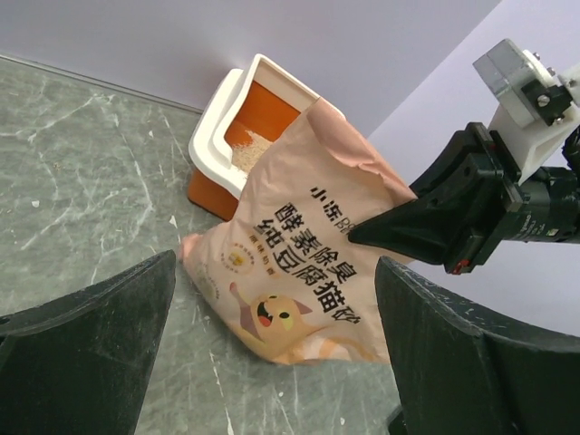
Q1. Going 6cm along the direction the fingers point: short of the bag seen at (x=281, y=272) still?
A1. Yes

